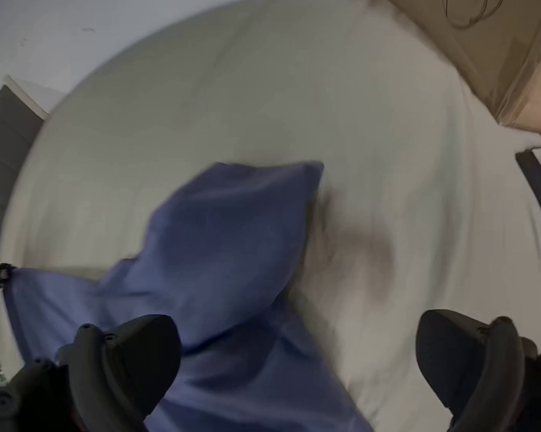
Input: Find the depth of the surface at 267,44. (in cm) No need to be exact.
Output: 24cm
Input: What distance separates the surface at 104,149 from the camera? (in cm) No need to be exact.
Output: 25cm
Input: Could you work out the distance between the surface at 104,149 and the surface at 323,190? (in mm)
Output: 304mm
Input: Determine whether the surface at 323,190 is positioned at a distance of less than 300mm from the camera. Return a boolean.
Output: True
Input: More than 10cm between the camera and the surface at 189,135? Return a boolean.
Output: True
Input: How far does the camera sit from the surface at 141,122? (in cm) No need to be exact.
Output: 24cm
